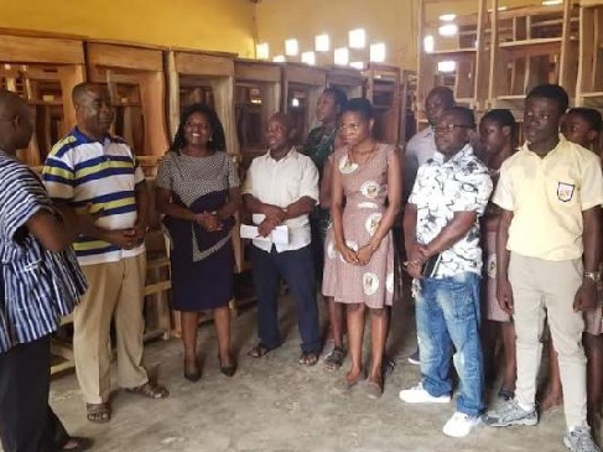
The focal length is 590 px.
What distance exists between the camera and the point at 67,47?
3.19m

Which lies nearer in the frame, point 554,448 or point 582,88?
point 554,448

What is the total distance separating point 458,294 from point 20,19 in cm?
710

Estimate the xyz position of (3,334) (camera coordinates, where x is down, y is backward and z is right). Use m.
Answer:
(0.39, -2.13, -1.05)

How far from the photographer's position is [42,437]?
7.93ft

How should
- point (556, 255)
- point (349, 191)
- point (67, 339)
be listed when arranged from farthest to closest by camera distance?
point (67, 339) → point (349, 191) → point (556, 255)

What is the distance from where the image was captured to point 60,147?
8.94ft

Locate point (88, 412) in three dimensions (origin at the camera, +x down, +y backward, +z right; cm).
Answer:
(93, -299, -106)

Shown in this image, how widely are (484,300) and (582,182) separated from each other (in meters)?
0.89

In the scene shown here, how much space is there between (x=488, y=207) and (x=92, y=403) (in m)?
2.20

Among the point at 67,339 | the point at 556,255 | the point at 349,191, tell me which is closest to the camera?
the point at 556,255

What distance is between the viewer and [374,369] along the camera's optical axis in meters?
3.18

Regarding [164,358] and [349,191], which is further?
[164,358]

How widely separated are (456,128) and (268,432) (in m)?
1.67

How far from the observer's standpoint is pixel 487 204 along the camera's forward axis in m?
2.77

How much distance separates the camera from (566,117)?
9.16ft

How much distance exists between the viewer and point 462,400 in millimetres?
2749

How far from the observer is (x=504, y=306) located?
2.64 m

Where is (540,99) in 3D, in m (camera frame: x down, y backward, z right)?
(-0.50, -2.28, 0.95)

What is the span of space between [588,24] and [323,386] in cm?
270

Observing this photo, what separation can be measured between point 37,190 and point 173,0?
768 centimetres

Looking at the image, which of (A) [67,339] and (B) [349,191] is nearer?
(B) [349,191]

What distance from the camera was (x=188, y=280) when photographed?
10.8 ft
